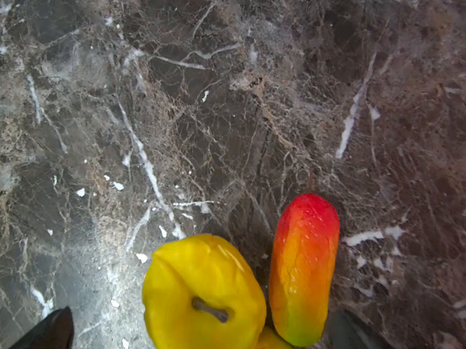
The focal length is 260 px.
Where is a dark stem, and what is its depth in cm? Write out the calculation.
Pixel: (198, 303)
Endpoints: (191, 300), (228, 319)
Apparent span = sqrt((228 - 191)^2 + (319 - 300)^2) = 42 px
Real span ≈ 1.8 cm
Depth = focal length * real span / apparent span = 260 * 1.8 / 42 = 11.1 cm
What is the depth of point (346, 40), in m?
0.20
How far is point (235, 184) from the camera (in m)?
0.19
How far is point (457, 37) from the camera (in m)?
0.19
